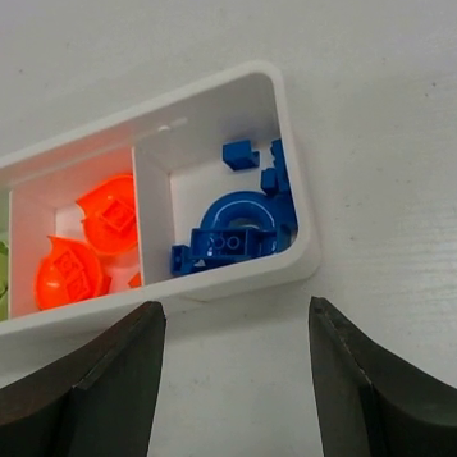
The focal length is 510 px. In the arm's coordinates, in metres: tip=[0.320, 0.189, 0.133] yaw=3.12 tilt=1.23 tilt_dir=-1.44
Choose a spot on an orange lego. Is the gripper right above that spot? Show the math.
Orange lego: pixel (110, 223)
Spot straight below the gripper: (331, 351)
Offset right in the image ≈ -0.115 m
Offset up in the image ≈ 0.074 m
Image right, in the arm's axes = (cos(yaw), sin(yaw)) = (cos(3.12), sin(3.12)) = (-1.000, 0.022)
Image up, in the arm's axes = (-sin(yaw), cos(yaw)) = (-0.022, -1.000)
Move = offset right * image right + offset up * image up = -0.115 * (-1.000, 0.022) + 0.074 * (-0.022, -1.000) = (0.113, -0.077) m
New position = tip + move = (0.320, 0.189) + (0.113, -0.077) = (0.433, 0.112) m
Length of the move = sqrt(0.113^2 + (-0.077)^2) = 0.137 m
Lined up (within 0.02 m)? 0.137 >= 0.02, so no
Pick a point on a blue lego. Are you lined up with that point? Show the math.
Blue lego: pixel (241, 158)
Spot straight below the gripper: (331, 351)
Offset right in the image ≈ -0.036 m
Offset up in the image ≈ 0.100 m
Image right, in the arm's axes = (cos(yaw), sin(yaw)) = (cos(3.12), sin(3.12)) = (-1.000, 0.022)
Image up, in the arm's axes = (-sin(yaw), cos(yaw)) = (-0.022, -1.000)
Move = offset right * image right + offset up * image up = -0.036 * (-1.000, 0.022) + 0.100 * (-0.022, -1.000) = (0.034, -0.101) m
New position = tip + move = (0.320, 0.189) + (0.034, -0.101) = (0.354, 0.088) m
Length of the move = sqrt(0.034^2 + (-0.101)^2) = 0.107 m
Lined up (within 0.02 m)? 0.107 >= 0.02, so no
